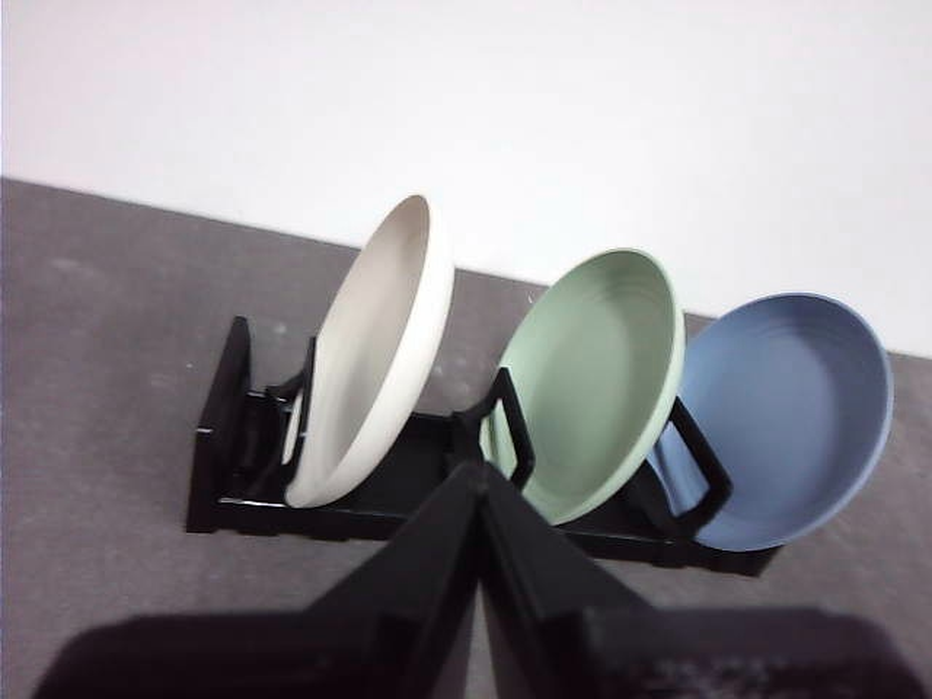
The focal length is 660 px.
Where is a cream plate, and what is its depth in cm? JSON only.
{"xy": [370, 357], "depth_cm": 42.3}
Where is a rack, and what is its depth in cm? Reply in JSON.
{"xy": [232, 465], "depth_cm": 41.8}
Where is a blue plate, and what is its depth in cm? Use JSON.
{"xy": [787, 415], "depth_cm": 49.1}
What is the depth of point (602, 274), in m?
0.482
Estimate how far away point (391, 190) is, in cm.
73.7
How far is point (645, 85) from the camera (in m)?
0.704
